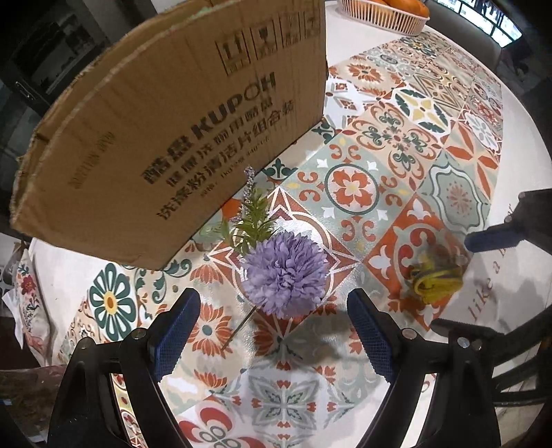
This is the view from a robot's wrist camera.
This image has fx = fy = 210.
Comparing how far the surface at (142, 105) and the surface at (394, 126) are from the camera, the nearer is the surface at (142, 105).
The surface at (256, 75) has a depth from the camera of 101 millimeters.
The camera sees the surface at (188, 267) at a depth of 186 millimeters.
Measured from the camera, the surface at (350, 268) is 168 millimeters away.
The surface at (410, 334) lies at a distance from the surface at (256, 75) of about 157 millimeters.
